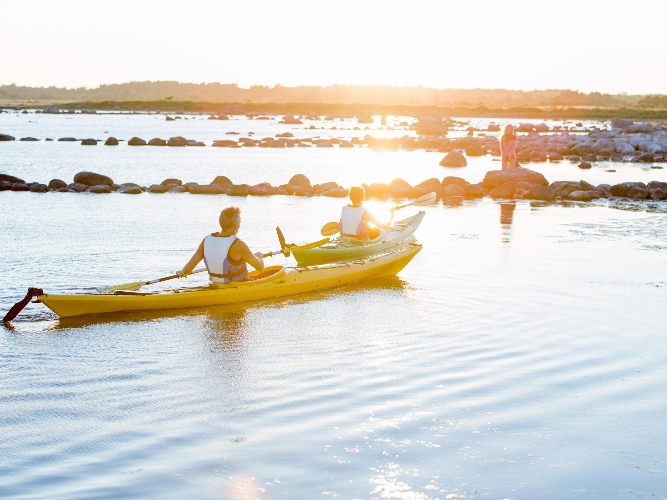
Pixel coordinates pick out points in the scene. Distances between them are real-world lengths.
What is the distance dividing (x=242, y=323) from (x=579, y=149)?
32751 millimetres

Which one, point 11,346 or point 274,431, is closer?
point 274,431

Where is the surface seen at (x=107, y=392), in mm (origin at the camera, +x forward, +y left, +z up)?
(5730, 1861, -1173)

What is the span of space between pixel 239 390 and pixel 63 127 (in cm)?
5769

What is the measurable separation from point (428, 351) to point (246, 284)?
2.73 meters

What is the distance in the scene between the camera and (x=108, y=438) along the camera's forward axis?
16.0ft

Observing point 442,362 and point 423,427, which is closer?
point 423,427

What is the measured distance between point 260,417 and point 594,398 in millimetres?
2804

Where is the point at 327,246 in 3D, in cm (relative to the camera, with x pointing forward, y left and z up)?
(1071, 9, 5)

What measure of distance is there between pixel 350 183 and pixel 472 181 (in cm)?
430

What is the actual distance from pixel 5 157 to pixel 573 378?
2973 cm

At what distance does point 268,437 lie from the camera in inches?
195

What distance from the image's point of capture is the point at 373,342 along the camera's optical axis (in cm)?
730

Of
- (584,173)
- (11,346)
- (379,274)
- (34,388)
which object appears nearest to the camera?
(34,388)

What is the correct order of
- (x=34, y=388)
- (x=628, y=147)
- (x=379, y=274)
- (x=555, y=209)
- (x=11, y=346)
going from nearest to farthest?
(x=34, y=388) → (x=11, y=346) → (x=379, y=274) → (x=555, y=209) → (x=628, y=147)

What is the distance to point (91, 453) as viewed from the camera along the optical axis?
4.64 m

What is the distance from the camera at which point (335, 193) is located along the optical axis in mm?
20223

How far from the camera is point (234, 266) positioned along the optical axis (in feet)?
28.2

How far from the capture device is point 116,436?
4.89 metres

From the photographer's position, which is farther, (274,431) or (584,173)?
(584,173)

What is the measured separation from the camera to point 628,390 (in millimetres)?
6100

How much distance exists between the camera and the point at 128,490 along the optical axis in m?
4.16

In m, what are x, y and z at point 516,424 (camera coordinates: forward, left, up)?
(5.28, -1.38, -1.32)
